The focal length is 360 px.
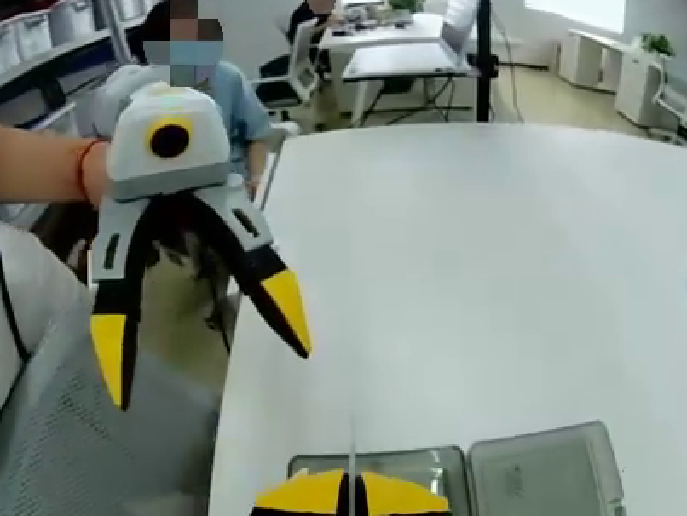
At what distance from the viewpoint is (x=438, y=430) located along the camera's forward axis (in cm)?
24.8

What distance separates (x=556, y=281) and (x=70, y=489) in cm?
48.2

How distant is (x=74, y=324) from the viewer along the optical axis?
202 mm

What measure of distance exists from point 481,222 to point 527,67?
4950 mm

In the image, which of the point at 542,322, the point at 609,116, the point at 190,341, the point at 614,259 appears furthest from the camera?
the point at 609,116

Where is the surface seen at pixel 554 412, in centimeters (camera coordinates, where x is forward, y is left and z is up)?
(23.9, -17.5, -12.2)

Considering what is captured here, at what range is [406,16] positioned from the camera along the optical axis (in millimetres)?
2465

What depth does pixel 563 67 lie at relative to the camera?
3.529 meters

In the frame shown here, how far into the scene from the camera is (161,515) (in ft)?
0.664

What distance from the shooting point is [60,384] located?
0.594ft

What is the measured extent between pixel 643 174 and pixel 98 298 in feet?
2.651

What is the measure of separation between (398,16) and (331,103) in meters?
0.957

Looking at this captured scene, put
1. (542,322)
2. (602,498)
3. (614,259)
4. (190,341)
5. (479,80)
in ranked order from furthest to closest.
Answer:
(190,341) > (479,80) > (614,259) > (542,322) > (602,498)

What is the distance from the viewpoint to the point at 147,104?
16.1 cm

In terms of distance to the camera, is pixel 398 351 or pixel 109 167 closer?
pixel 109 167

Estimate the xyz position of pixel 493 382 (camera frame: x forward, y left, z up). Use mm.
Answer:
(271, -127, -102)

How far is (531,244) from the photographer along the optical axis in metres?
0.391

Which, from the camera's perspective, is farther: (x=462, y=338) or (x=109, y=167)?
(x=462, y=338)

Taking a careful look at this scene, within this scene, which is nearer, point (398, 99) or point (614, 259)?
point (614, 259)

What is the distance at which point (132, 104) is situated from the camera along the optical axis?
16.0cm

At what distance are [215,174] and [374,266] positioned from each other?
8.77 inches

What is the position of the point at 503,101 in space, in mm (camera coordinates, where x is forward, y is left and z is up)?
(2844, -1423, 1482)

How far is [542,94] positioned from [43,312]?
4.069 meters
